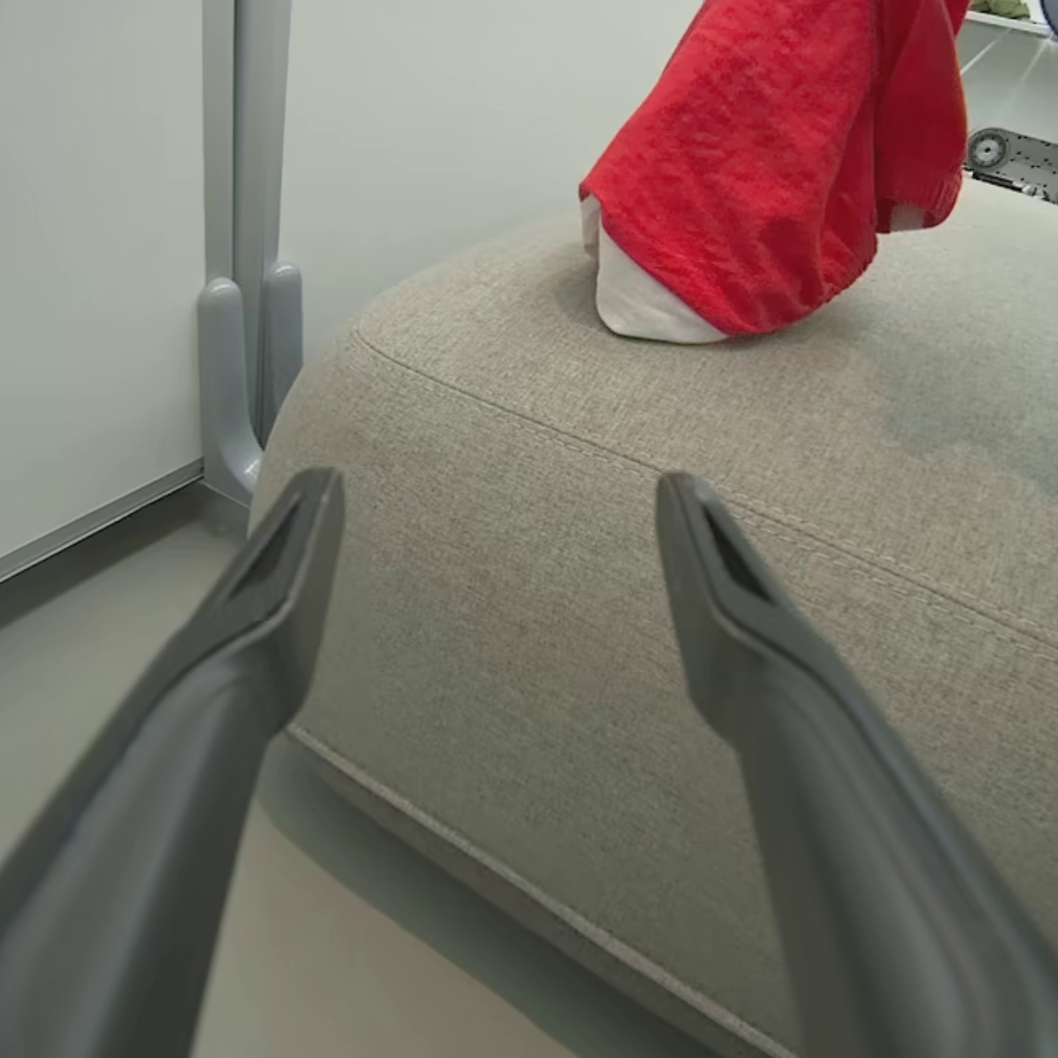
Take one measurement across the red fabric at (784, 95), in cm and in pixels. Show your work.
Real size ~ 13.3 cm
Edges: (691, 26), (946, 215)
Apparent size = sqrt((946 - 691)**2 + (215 - 26)**2) = 317 px
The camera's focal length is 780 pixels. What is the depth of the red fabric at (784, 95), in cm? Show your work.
Distance from the camera = focal length * real size / apparent size = 780 * 13.3 / 317 = 32.7 cm
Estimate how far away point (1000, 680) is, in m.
0.24
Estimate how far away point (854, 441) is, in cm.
29.3
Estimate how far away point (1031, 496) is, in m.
0.28
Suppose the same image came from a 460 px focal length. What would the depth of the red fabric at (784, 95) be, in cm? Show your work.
Distance from the camera = focal length * real size / apparent size = 460 * 13.3 / 317 = 19.3 cm
